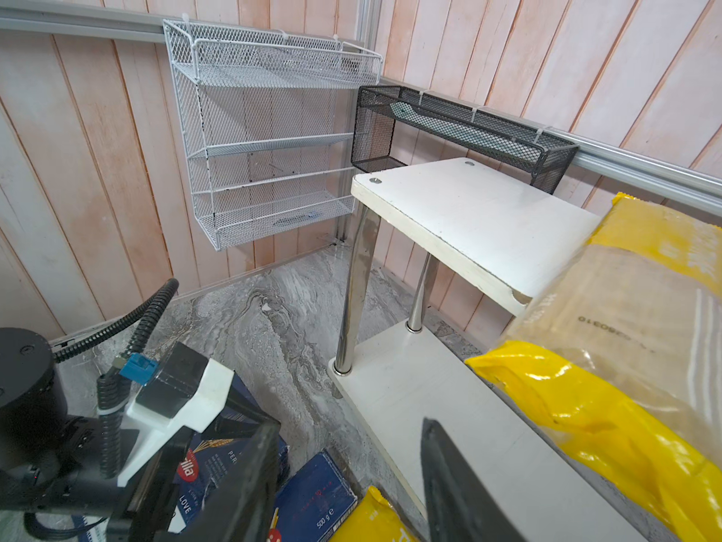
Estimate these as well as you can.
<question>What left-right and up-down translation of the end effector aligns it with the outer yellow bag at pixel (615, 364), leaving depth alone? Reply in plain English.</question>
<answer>Adjust 0.101 meters to the right and 0.007 meters up.</answer>
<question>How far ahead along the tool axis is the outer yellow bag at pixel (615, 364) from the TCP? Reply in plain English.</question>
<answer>The outer yellow bag at pixel (615, 364) is 0.022 meters ahead.</answer>
